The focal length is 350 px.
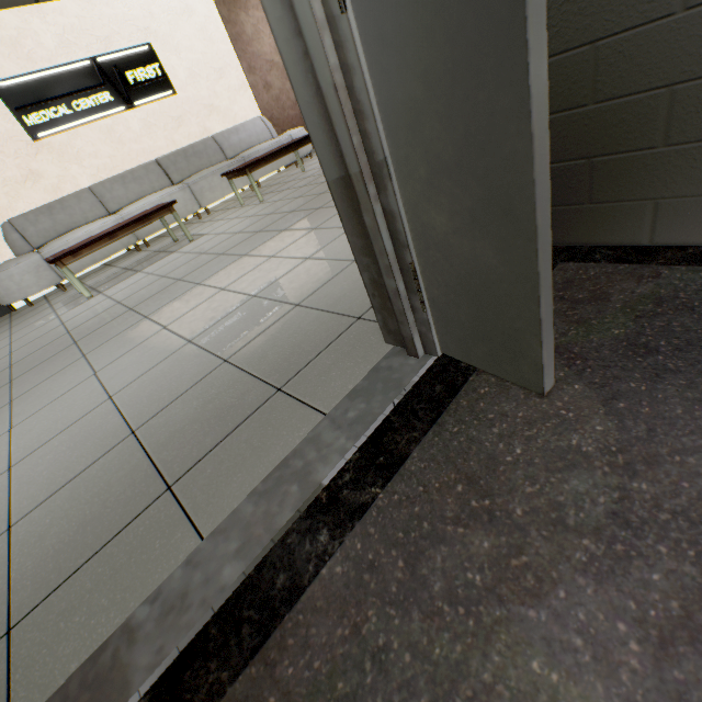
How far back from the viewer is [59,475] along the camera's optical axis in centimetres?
148

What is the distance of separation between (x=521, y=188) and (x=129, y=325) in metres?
2.98

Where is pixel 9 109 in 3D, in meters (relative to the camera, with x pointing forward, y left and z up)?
(5.04, 4.90, 3.47)

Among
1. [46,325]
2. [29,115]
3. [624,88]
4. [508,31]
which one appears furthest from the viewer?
[29,115]

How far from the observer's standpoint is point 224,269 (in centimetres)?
312

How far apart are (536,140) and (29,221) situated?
7.18 metres

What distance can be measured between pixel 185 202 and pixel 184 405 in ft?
18.7

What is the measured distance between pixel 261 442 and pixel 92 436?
100 cm

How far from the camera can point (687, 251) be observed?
121 centimetres

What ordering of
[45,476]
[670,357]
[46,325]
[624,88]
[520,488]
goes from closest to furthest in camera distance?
[520,488]
[670,357]
[624,88]
[45,476]
[46,325]

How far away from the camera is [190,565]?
0.93 meters

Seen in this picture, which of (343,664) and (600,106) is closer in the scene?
(343,664)

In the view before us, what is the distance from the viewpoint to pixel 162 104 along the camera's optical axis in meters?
6.30

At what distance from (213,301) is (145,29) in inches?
258

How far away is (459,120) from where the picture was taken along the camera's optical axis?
0.68 meters

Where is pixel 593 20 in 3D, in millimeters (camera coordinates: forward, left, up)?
(1050, -727, 989)

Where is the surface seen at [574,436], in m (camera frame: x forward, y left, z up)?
(0.84, -0.54, -0.20)

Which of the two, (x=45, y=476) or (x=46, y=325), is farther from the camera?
(x=46, y=325)

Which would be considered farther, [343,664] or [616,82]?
[616,82]

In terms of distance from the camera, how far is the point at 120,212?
5664mm

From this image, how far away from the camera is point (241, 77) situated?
7.09 metres

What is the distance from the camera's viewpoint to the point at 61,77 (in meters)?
5.33

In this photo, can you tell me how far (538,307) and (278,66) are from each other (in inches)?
364
